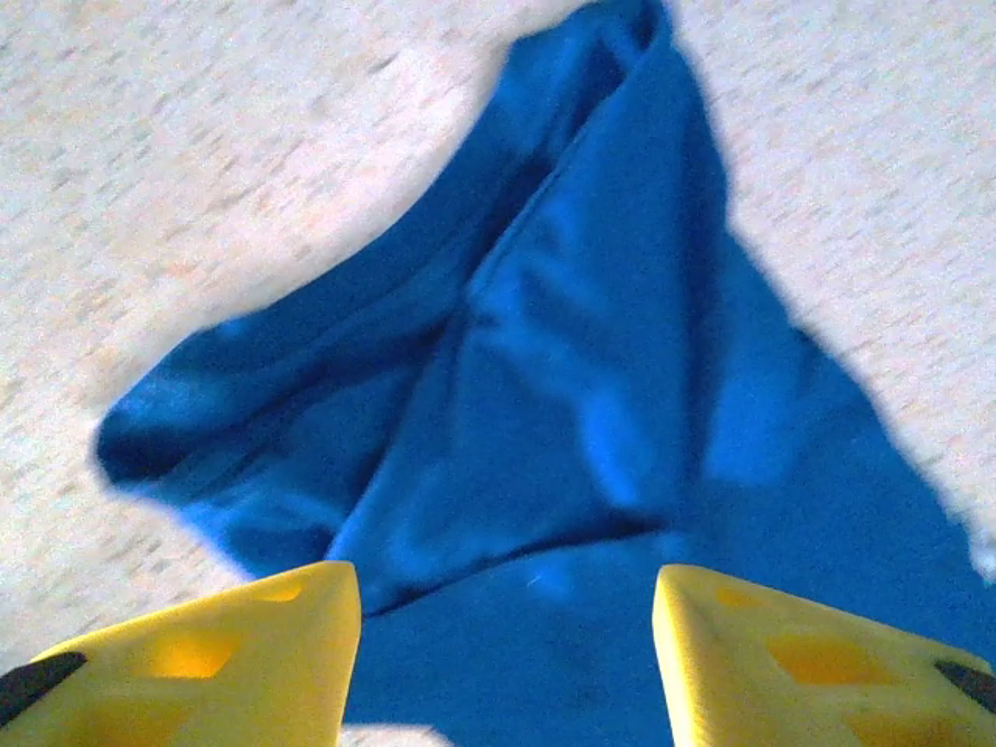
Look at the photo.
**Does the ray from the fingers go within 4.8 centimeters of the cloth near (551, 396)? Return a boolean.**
true

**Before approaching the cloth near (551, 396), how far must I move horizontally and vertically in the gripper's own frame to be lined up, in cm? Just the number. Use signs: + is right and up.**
(1.5, -2.7)

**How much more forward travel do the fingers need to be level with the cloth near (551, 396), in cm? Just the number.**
11.1

